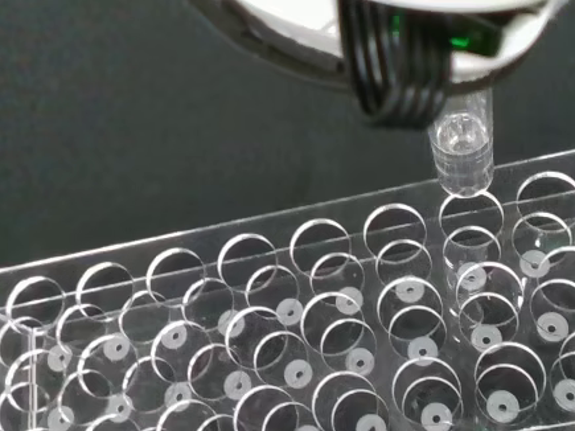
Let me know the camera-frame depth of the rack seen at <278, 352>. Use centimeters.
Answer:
approximately 30.6 cm
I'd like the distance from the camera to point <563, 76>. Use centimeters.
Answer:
approximately 32.8 cm
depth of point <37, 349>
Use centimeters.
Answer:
approximately 32.0 cm
